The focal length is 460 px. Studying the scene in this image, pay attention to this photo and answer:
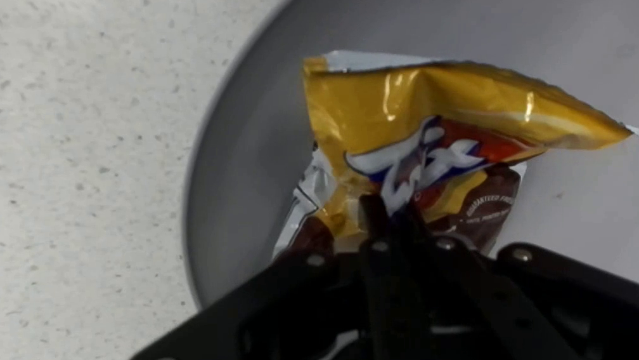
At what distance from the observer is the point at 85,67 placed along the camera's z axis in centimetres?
15.8

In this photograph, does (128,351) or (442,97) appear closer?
(442,97)

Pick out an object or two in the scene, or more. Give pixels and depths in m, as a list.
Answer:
- yellow-and-brown foil snack bag (412, 111): 0.135 m
- round grey plate (245, 226): 0.199 m

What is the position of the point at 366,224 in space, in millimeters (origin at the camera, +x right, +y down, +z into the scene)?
(15, 14, 148)

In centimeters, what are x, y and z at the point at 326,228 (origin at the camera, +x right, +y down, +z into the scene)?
(0.2, 1.7, 16.2)

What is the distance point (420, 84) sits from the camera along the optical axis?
0.133m

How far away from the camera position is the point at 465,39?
179 mm

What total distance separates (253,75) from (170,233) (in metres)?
0.077

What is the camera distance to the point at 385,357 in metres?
0.080

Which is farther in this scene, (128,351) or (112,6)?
(128,351)

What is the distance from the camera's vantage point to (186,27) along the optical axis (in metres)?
0.159

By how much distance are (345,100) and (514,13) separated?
0.291 ft

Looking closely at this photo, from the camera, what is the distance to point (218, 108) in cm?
17.4

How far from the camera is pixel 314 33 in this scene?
16.8 centimetres

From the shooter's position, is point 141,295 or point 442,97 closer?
point 442,97

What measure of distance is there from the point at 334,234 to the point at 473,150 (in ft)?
0.176

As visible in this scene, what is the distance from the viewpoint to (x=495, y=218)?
175mm

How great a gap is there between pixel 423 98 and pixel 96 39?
0.110m
